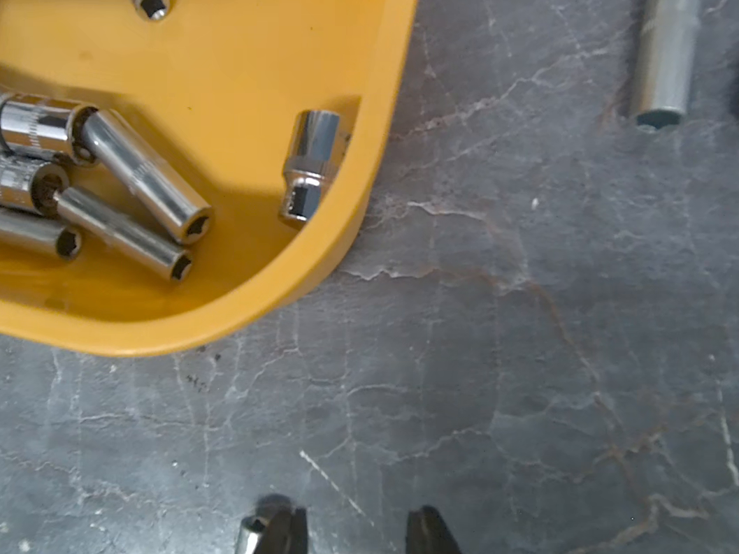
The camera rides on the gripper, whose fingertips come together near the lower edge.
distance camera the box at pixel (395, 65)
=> 8.6 cm
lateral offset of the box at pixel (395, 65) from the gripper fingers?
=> 0.7 cm right
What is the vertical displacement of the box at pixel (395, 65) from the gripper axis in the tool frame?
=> 8.0 cm up
